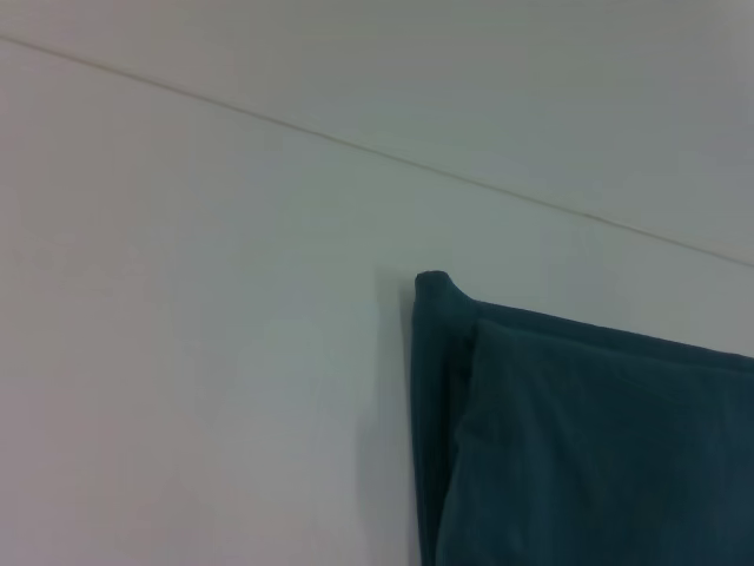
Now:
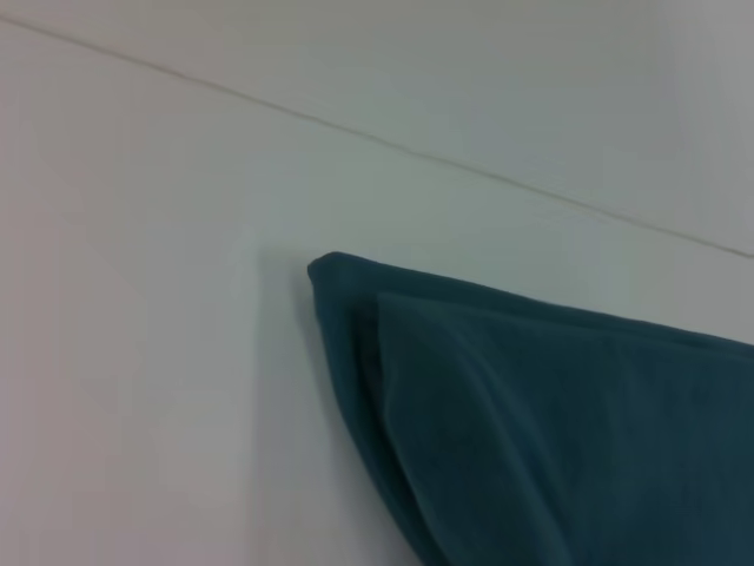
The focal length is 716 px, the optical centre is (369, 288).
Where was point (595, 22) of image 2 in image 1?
[669, 55]
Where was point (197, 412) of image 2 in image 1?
[316, 437]
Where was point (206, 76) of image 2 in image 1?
[307, 119]
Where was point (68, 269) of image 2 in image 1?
[198, 303]
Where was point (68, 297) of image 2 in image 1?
[199, 329]
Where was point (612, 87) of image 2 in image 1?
[689, 120]
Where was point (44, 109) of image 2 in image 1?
[168, 154]
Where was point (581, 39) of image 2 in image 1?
[656, 72]
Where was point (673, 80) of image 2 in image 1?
[749, 111]
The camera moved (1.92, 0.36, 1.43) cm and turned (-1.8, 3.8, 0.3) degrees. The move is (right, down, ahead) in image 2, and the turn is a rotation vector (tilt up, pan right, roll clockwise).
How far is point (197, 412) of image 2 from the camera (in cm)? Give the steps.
Match in image 1: (316, 437)
Lens distortion: small
With the camera's turn undone = (316, 437) rotated by (1.8, -3.8, -0.3) degrees = (269, 415)
Parallax in x = 269 - 197 = 72 px
Pixels from centre = 269 - 369 = -100 px
Depth = (focal length · move right - pixels from centre · move ahead) / parallax = (716 · 1.92 - (-100) · 1.43) / 72 = (1374.72 - (-143)) / 72 = 1517.72 / 72 = 21.1 cm
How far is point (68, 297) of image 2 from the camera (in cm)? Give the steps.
Match in image 1: (199, 329)
Lens distortion: small
With the camera's turn undone = (199, 329) rotated by (1.8, -3.8, -0.3) degrees = (148, 308)
Parallax in x = 148 - 68 = 80 px
Pixels from centre = 148 - 369 = -221 px
Depth = (focal length · move right - pixels from centre · move ahead) / parallax = (716 · 1.92 - (-221) · 1.43) / 80 = (1374.72 - (-316.03)) / 80 = 1690.75 / 80 = 21.1 cm
